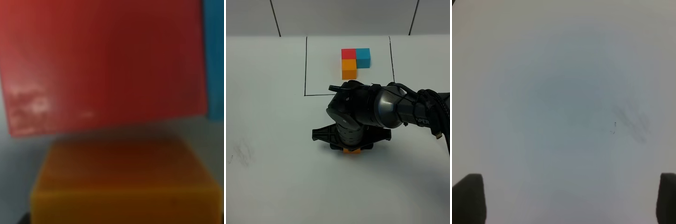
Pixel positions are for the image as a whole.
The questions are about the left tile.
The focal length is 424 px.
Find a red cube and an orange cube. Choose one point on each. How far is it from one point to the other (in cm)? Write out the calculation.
Red cube: pixel (97, 41), depth ≈ 9.3 cm
Orange cube: pixel (126, 219), depth ≈ 9.4 cm
Offset across the image ≈ 4.0 cm
Depth offset = 9.4 − 9.3 = 0.1 cm
Distance = √(offset across the image² + depth offset²) = √(4.0² + 0.1²) = 4.0 cm
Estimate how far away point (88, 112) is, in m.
0.096
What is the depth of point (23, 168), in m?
0.127
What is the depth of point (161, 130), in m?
0.124
